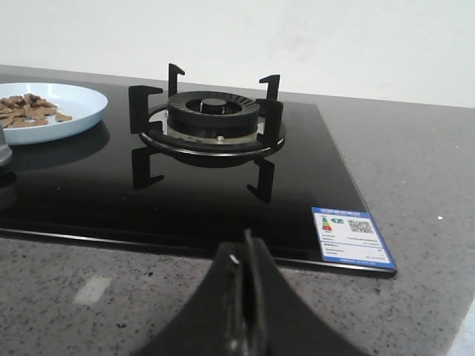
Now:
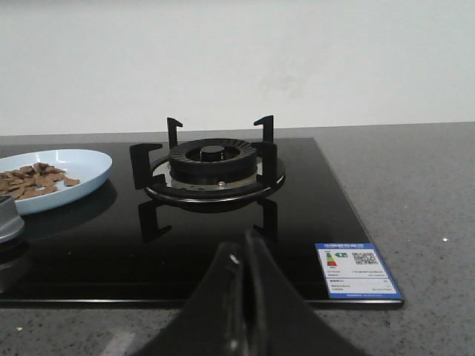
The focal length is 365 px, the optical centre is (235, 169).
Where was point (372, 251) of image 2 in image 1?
[368, 220]
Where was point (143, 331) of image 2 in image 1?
[131, 273]
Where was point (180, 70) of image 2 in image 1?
[186, 15]
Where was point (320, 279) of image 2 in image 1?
[315, 242]
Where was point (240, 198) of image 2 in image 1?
[238, 155]
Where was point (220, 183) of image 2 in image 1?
[219, 138]
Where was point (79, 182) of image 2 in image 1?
[72, 118]
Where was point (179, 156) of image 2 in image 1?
[179, 105]
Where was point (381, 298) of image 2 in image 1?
[374, 266]
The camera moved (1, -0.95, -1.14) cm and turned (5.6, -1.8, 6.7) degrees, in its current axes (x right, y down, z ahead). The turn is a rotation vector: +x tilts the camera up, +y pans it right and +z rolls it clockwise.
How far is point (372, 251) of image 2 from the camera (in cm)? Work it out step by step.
In image 1: (368, 220)
Lens distortion: small
With the camera's turn undone = (368, 220) rotated by (-5.6, 1.8, -6.7) degrees = (391, 241)
Parallax in x = 391 - 372 = 19 px
Pixels from centre = 391 - 235 = 156 px
Depth = (focal length * move right - pixels from centre * move ahead) / parallax = (365 * 1 - 156 * (-1.14)) / 19 = (365 - (-177.84)) / 19 = 542.84 / 19 = 28.6 cm
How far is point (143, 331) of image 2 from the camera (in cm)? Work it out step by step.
In image 1: (131, 273)
Lens distortion: small
With the camera's turn undone = (131, 273) rotated by (-5.6, 1.8, -6.7) degrees = (155, 323)
Parallax in x = 155 - 143 = 12 px
Pixels from centre = 155 - 235 = -80 px
Depth = (focal length * move right - pixels from centre * move ahead) / parallax = (365 * 1 - (-80) * (-1.14)) / 12 = (365 - 91.2) / 12 = 273.8 / 12 = 22.8 cm
